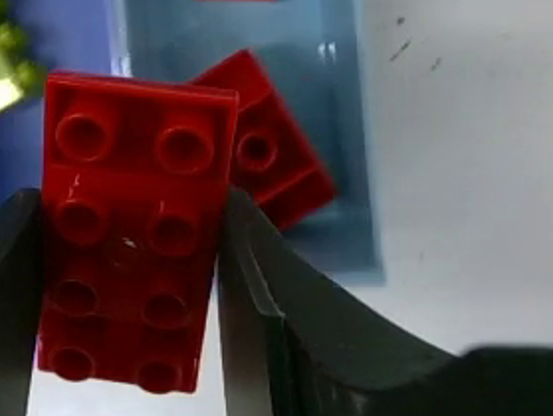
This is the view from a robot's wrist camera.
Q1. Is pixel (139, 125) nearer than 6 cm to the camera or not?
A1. nope

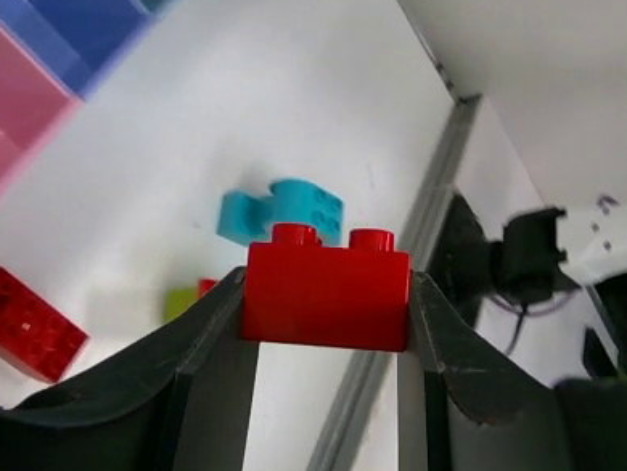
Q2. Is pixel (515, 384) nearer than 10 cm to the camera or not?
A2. yep

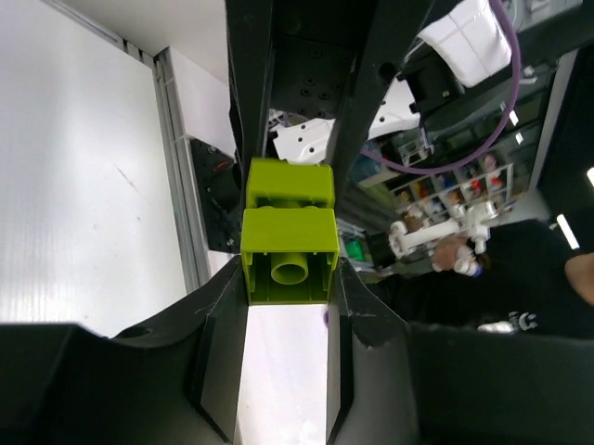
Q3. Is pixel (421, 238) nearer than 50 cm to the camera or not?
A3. nope

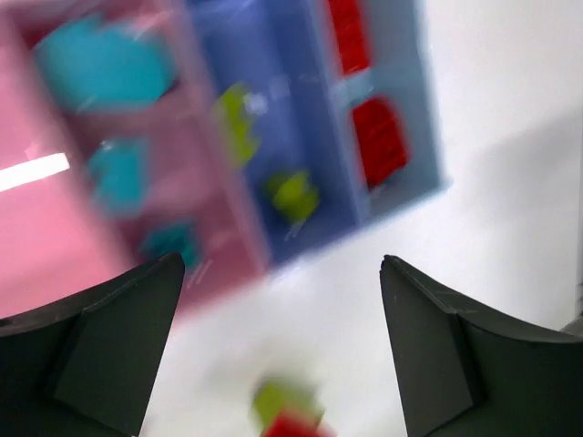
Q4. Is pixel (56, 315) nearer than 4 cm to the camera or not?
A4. nope

